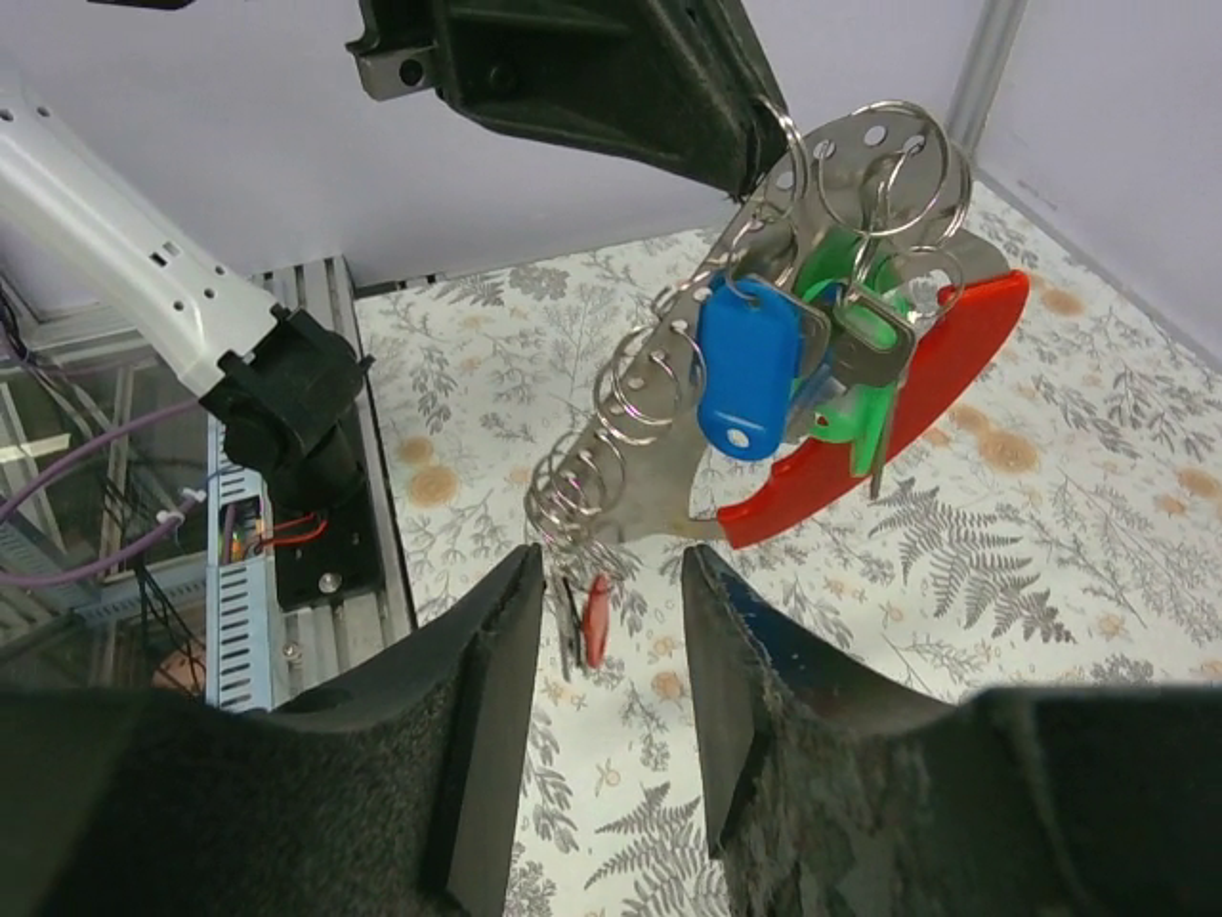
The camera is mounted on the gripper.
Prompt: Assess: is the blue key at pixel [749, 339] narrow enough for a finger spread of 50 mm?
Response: yes

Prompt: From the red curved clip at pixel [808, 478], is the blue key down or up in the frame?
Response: up

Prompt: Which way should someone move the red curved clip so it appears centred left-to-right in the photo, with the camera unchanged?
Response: left

